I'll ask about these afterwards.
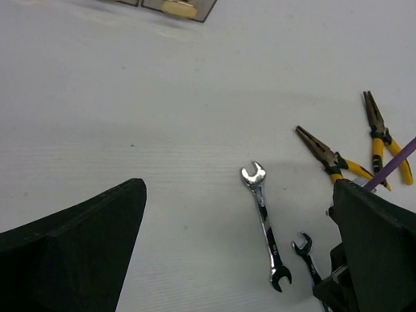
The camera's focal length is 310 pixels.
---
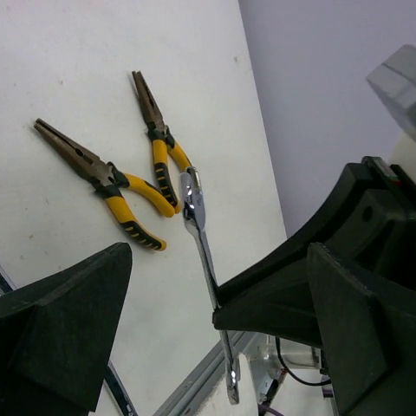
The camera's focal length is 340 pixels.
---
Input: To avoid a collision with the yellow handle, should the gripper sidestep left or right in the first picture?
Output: Left
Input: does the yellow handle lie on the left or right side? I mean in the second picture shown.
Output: Left
